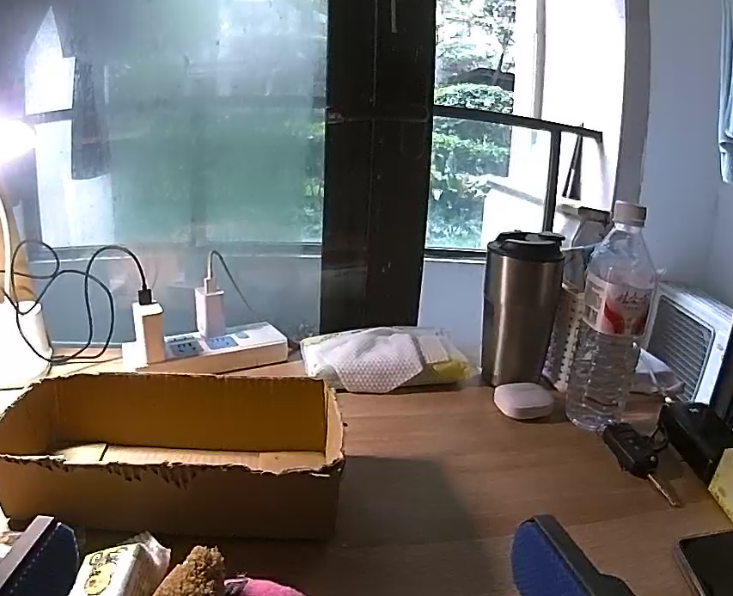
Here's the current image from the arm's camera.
1. Which lies at the greater depth: point <224, 78> or point <462, 56>?
point <462, 56>
2. Checking: how far is point <688, 171> from my camera right now? (Unit: m)
2.102
3. point <687, 432> vs point <491, 156>, which is further away
point <491, 156>
4. Please determine whether point <549, 282> is closer to the camera than point <546, 504>.
no
5. Length of the straight line joining point <462, 56> and point <688, 171>? (Unit: m)
1.273
6. How far does point <687, 432> sit from point <549, 282>? (Unit: m)
0.211
